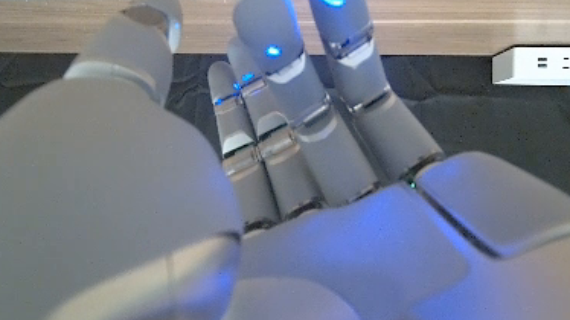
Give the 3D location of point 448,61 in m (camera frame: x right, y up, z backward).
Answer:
(0.279, 0.155, -0.559)

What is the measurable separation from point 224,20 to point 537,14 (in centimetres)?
36.8

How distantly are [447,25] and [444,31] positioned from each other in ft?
0.082

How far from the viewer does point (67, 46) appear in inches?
22.71

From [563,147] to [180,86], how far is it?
649 millimetres

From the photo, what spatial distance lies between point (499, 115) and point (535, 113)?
0.055m

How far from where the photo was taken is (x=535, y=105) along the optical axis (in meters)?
0.538

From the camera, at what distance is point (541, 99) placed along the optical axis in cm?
53.6

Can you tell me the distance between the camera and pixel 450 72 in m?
0.559

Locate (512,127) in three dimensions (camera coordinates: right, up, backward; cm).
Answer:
(37.6, 5.1, -54.5)

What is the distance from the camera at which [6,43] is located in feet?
1.876

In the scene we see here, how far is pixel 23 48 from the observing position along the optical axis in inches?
23.54

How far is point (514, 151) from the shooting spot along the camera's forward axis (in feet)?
1.785

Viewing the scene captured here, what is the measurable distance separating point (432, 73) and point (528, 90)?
0.155 m

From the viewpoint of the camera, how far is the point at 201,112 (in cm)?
61.5

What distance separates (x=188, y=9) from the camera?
0.394 m

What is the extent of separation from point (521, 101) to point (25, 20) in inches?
29.22

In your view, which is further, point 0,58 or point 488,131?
point 0,58

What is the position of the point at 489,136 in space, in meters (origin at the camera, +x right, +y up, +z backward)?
(0.341, 0.037, -0.551)
